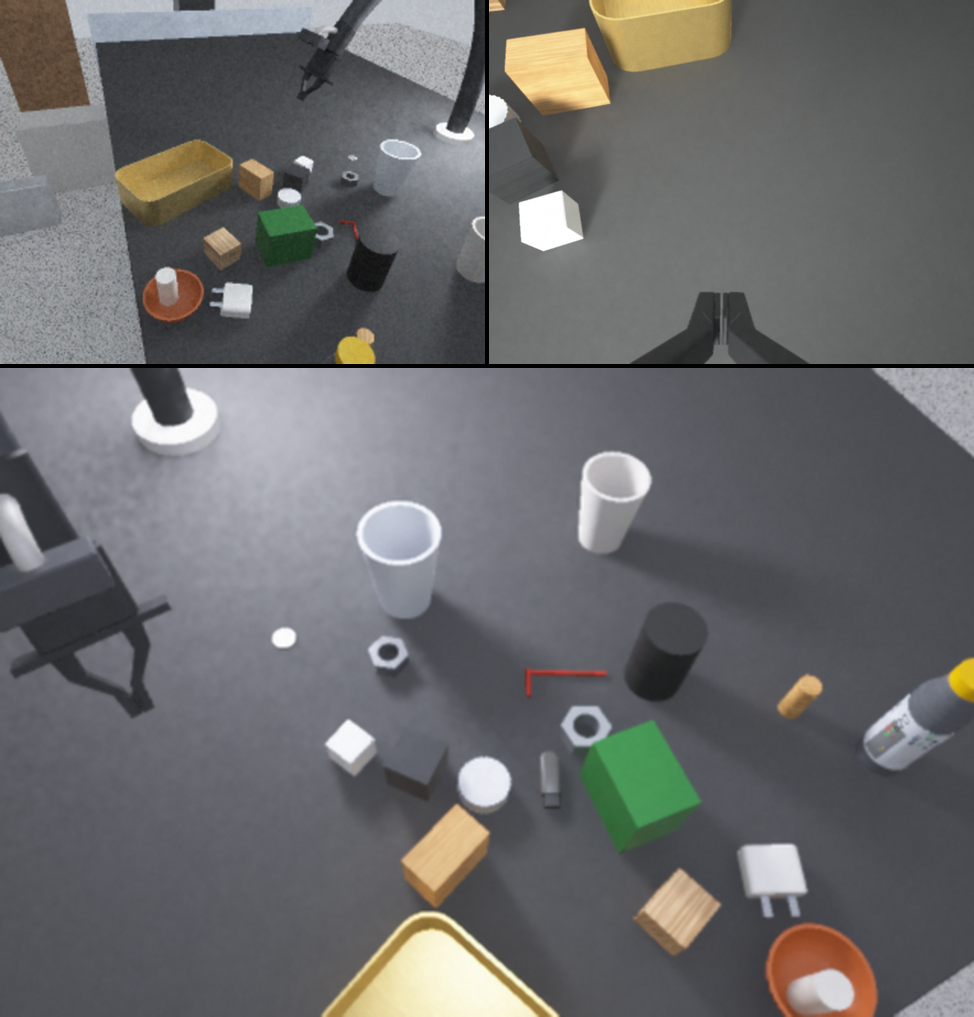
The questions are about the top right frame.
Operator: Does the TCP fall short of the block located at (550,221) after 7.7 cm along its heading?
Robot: yes
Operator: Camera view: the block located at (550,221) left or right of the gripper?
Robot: left
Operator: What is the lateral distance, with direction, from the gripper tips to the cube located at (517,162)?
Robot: 14.2 cm to the left
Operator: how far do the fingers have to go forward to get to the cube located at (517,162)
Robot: approximately 11.1 cm
